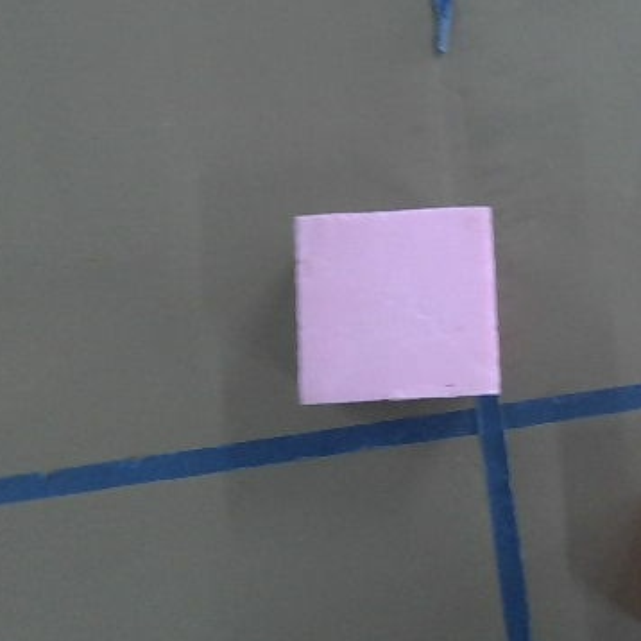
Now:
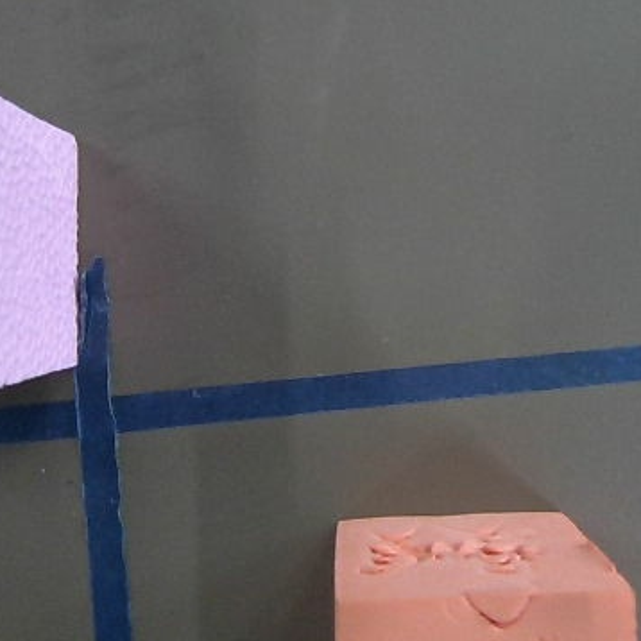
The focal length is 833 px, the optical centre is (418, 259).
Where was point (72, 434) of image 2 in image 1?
[475, 431]
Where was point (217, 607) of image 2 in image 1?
[582, 548]
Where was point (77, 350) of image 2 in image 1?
hidden
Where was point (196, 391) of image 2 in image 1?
[557, 398]
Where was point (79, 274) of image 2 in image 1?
hidden
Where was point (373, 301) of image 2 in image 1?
out of view
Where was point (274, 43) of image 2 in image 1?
[592, 157]
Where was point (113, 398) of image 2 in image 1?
[502, 405]
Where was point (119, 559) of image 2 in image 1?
[513, 516]
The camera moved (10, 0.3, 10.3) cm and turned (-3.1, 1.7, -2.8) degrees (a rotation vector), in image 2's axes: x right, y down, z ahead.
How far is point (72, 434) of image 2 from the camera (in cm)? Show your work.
Match in image 1: (475, 431)
Lens distortion: small
Corrected for the turn = (475, 431) rotated by (3.1, -1.7, 2.8) degrees = (443, 386)
Disparity in x = 443 - 72 = 371 px
Pixels from centre = 443 - 418 = 25 px
Depth = (focal length * move right - pixels from centre * move ahead) / disparity = (833 * 10 - 25 * 10.3) / 371 = (8330 - 257.5) / 371 = 8072.5 / 371 = 21.8 cm
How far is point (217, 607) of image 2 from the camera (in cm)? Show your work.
Match in image 1: (582, 548)
Lens distortion: small
Corrected for the turn = (582, 548) rotated by (3.1, -1.7, 2.8) degrees = (541, 504)
Disparity in x = 541 - 217 = 324 px
Pixels from centre = 541 - 418 = 123 px
Depth = (focal length * move right - pixels from centre * move ahead) / disparity = (833 * 10 - 123 * 10.3) / 324 = (8330 - 1266.9) / 324 = 7063.1 / 324 = 21.8 cm
